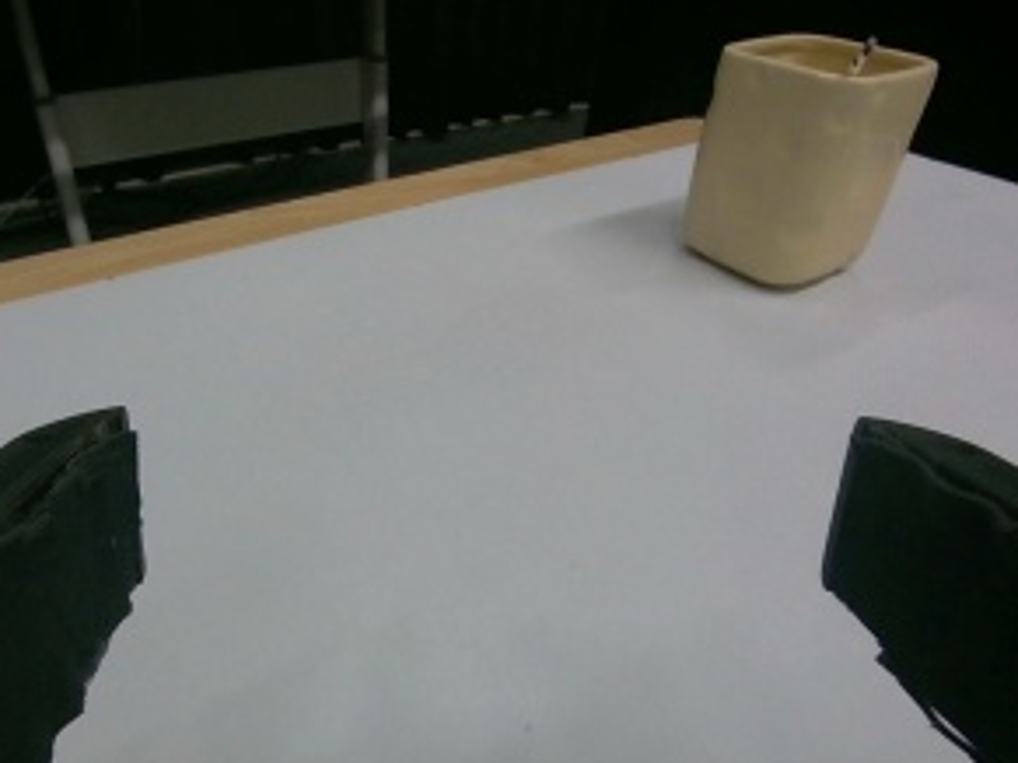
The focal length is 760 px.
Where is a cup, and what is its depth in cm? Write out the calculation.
Location: (816, 96)
Edges: (701, 134), (891, 182)
Size in pixels = sqrt((891 - 701)^2 + (182 - 134)^2) = 196 px
Actual size: about 9.9 cm
Distance from the camera = focal length * actual size / size in pixels = 760 * 9.9 / 196 = 38.4 cm
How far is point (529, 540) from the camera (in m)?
0.264
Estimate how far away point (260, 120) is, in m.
1.776
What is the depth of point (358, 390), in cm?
33.3
